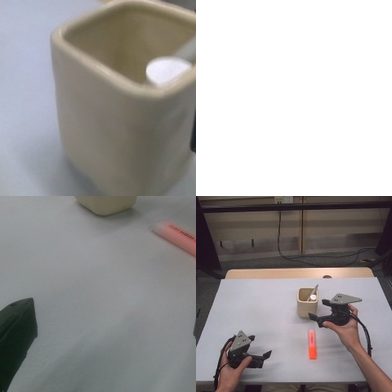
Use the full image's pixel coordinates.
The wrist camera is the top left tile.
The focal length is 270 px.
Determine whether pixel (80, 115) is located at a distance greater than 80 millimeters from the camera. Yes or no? Yes.
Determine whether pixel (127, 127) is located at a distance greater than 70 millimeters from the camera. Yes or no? Yes.
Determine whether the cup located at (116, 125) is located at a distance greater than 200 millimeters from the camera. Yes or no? No.
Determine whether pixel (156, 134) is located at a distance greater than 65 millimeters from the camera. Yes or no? Yes.
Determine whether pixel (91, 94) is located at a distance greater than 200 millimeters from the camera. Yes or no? No.
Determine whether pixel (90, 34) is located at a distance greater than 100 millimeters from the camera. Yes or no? Yes.
